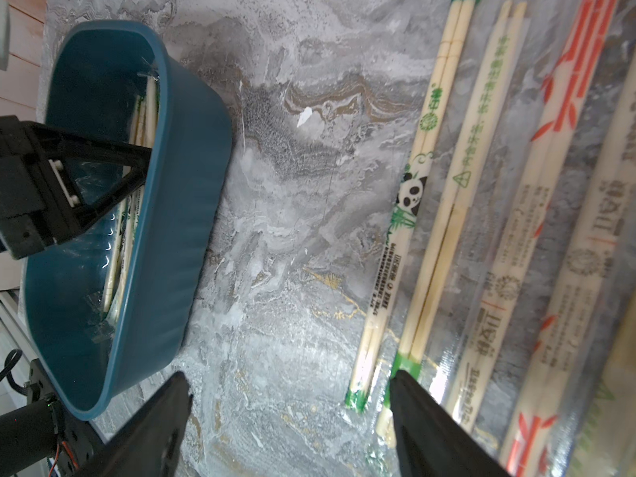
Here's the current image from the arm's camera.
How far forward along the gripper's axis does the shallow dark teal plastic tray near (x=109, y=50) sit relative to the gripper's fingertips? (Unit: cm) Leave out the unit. 17.6
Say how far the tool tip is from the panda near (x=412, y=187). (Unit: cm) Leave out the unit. 9.9
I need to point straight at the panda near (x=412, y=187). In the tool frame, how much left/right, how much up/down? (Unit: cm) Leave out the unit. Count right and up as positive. 5.7, 4.9
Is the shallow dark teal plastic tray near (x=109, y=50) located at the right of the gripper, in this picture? no
